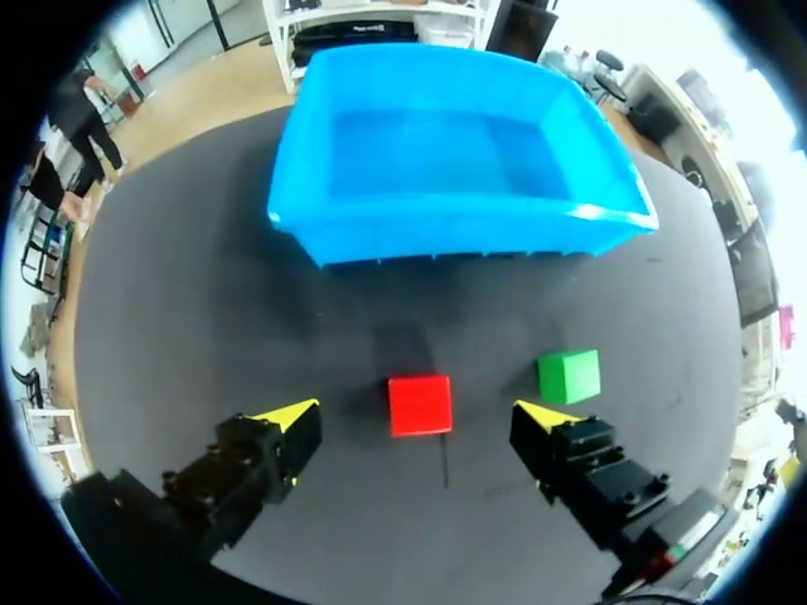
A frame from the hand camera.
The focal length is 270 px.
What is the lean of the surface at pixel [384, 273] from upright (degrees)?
approx. 90°
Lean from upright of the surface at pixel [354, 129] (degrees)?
approx. 86°
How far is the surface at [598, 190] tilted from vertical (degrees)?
approx. 2°
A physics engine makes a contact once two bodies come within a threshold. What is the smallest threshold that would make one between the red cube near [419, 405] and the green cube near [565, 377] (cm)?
approx. 6.6 centimetres
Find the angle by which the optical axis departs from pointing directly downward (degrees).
approx. 13°
